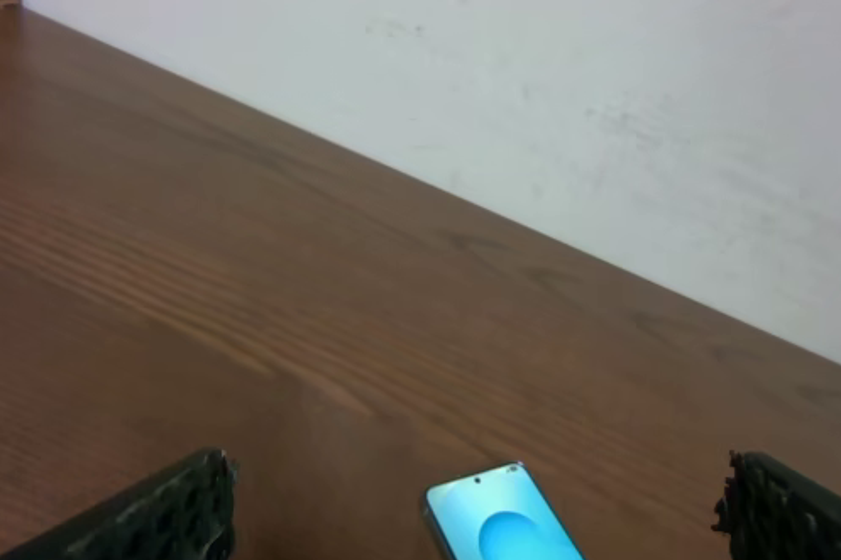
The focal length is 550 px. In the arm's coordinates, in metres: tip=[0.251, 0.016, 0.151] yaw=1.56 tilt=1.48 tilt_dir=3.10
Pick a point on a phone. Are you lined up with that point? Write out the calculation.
Phone: pixel (505, 542)
Where the gripper would land if lowered vertically: below the image
Gap right in the image ≈ 0.080 m
Gap up in the image ≈ 0.104 m
Image right, in the arm's axes = (cos(yaw), sin(yaw)) = (cos(1.56), sin(1.56)) = (0.011, 1.000)
Image up, in the arm's axes = (-sin(yaw), cos(yaw)) = (-1.000, 0.011)
Move = gap right × image right + gap up × image up = 0.080 × (0.011, 1.000) + 0.104 × (-1.000, 0.011) = (-0.103, 0.081) m
Goal = tip + move = (0.251, 0.016) + (-0.103, 0.081) = (0.148, 0.097) m
Length of the move = √((-0.103)² + 0.081²) = 0.131 m
Lined up (within 0.02 m)? 0.131 ≥ 0.02, so no
